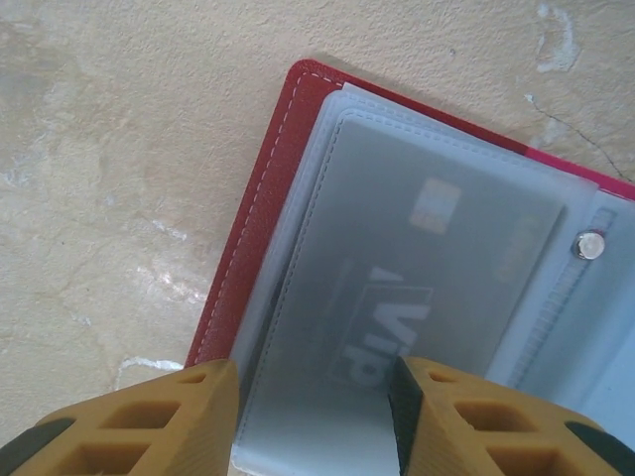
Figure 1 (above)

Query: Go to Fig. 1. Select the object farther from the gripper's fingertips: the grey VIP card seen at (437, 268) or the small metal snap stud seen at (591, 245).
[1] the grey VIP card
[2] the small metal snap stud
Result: [2]
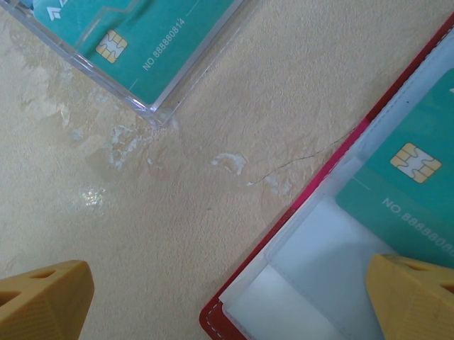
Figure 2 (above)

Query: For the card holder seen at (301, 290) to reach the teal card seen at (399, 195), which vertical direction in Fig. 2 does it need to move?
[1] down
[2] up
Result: [2]
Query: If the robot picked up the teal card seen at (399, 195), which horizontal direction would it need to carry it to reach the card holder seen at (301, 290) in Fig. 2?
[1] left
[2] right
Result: [1]
